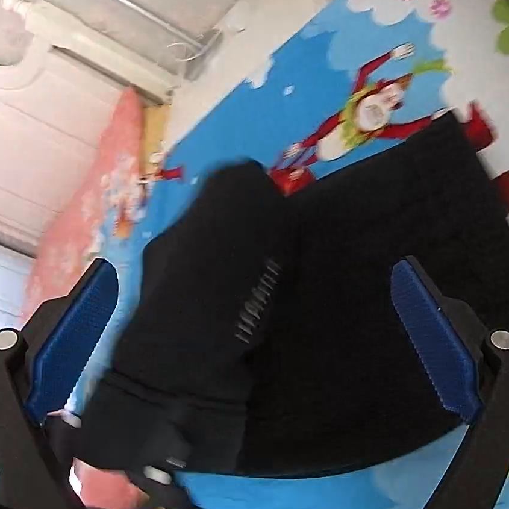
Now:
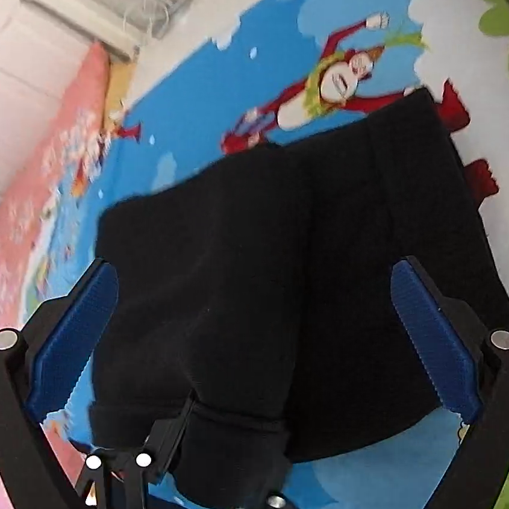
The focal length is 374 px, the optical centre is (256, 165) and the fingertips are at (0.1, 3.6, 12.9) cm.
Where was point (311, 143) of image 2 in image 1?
[351, 171]
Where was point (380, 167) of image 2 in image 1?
[418, 189]
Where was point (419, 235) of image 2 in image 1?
[456, 247]
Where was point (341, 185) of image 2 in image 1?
[384, 209]
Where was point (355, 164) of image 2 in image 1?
[394, 187]
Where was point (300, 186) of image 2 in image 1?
[340, 210]
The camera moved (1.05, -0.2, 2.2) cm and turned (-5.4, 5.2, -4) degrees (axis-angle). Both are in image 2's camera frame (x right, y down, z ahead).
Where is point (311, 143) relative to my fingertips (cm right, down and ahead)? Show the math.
In image 1: (351, 171)
Lens distortion: small
Corrected for the turn = (351, 171) rotated by (5.4, -5.2, 4) degrees = (316, 141)
Parallax in x = 316 − 311 = 5 px, too small to triangulate
Depth ≈ 26.7 cm
Right of the camera = (x − centre x) × depth / focal length = (311 − 256) × 26.7 / 374 = 3.9 cm
Down from the camera = (y − centre y) × depth / focal length = (143 − 165) × 26.7 / 374 = -1.6 cm
From the fingertips = (right, down, depth) − fingertips = (3.9, -1.6, 26.7) − (0.1, 3.6, 12.9) = (3.8, -5.2, 13.8) cm
Would closing now pinch that exact spot? no
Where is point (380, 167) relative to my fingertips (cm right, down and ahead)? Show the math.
In image 1: (418, 189)
Lens distortion: too large to triangulate
Depth ≈ 22.6 cm
Right of the camera ≈ 7.8 cm
Down from the camera ≈ 0.1 cm
From the fingertips = (right, down, depth) − fingertips = (7.8, 0.1, 22.6) − (0.1, 3.6, 12.9) = (7.7, -3.5, 9.7) cm
Would closing now pinch that exact spot? no
